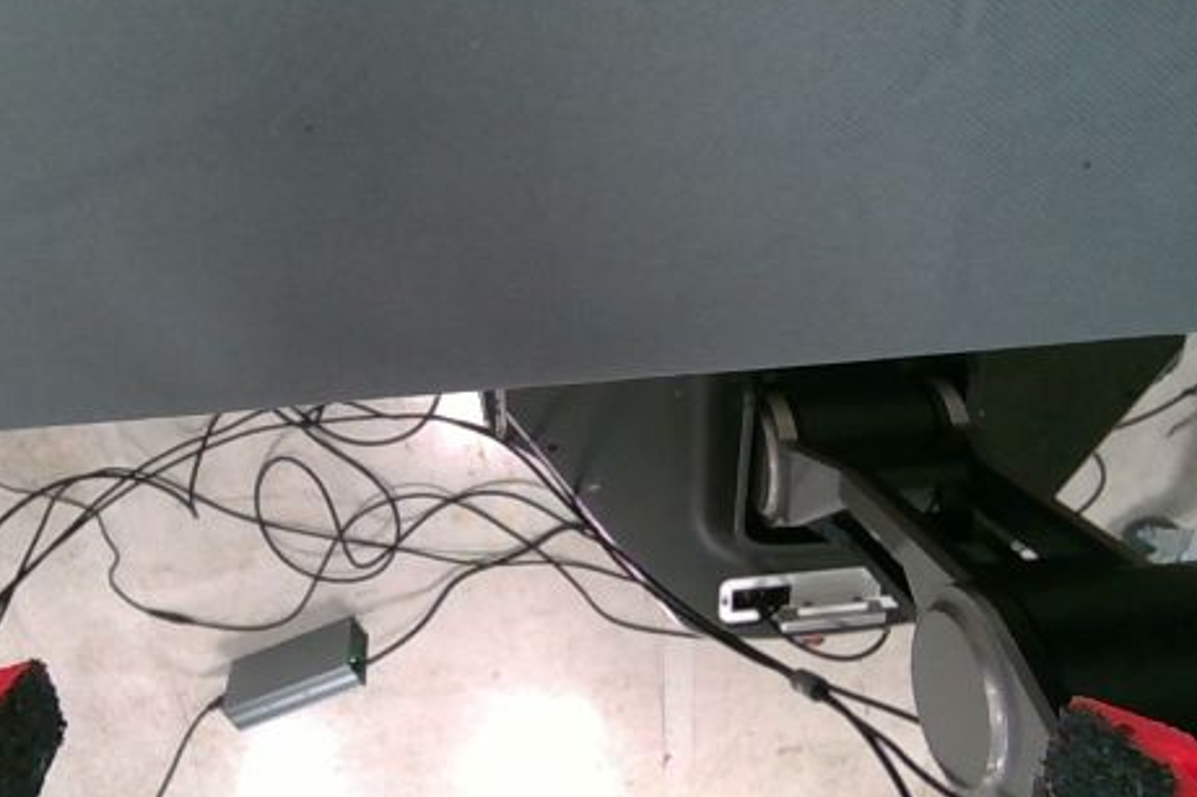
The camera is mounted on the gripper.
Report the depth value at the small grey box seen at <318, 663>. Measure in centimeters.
That's 148.6cm.

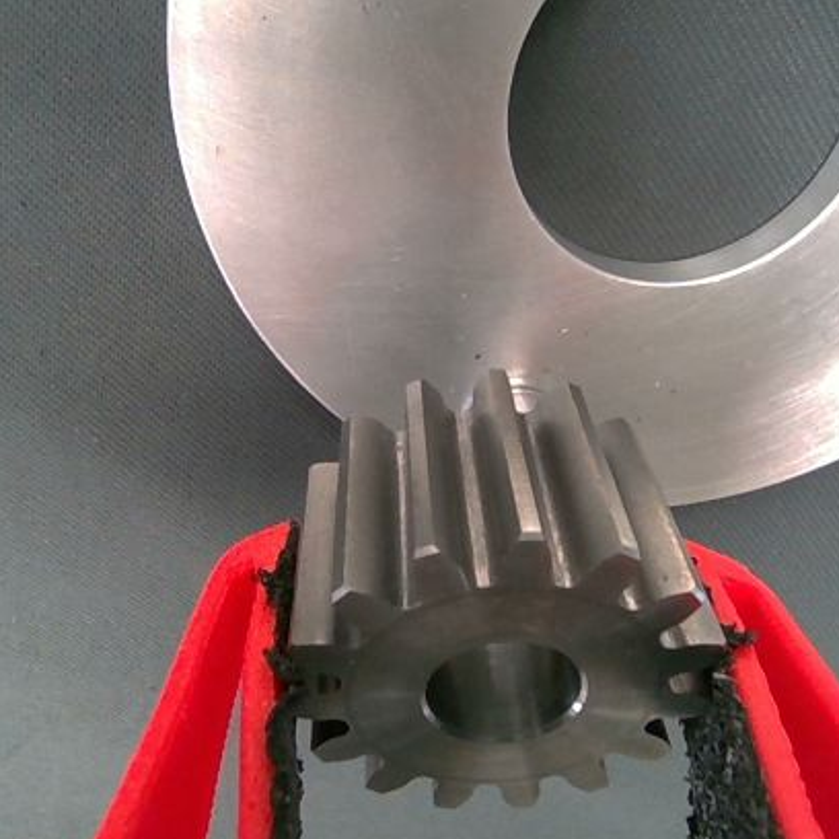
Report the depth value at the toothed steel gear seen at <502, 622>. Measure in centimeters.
That's 7.3cm.

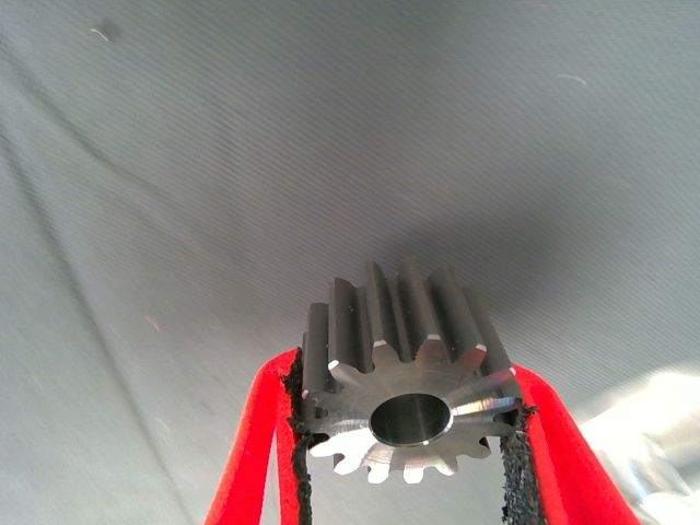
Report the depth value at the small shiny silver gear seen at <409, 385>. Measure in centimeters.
That's 7.2cm.

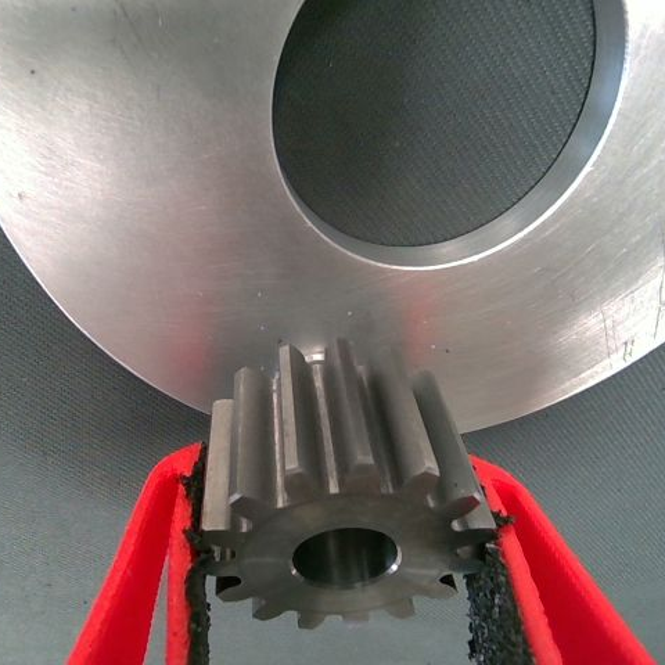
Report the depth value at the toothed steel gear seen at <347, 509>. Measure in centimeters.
That's 7.1cm.

